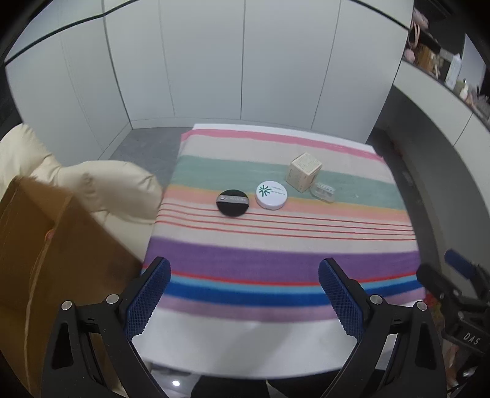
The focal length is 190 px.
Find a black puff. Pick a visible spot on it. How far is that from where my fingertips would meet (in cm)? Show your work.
Where the fingertips would meet: pixel (243, 256), depth ≈ 13.1 cm
Black puff: pixel (232, 207), depth ≈ 31.7 cm
Forward = object depth − fingertip depth = 31.7 − 13.1 = 18.6 cm
Right of the fingertips ≈ -1.9 cm
Down from the fingertips ≈ -3.5 cm
Total distance = √(forward² + right² + down²) = √(18.6² + (-1.9)² + (-3.5)²) = 19.0 cm
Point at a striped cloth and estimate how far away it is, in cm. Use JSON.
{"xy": [275, 242], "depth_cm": 29.7}
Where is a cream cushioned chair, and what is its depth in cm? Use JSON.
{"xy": [101, 189], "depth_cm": 30.3}
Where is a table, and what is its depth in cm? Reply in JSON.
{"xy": [245, 346], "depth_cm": 20.9}
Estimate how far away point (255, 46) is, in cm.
72.1
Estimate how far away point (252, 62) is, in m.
0.805
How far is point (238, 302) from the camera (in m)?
0.243
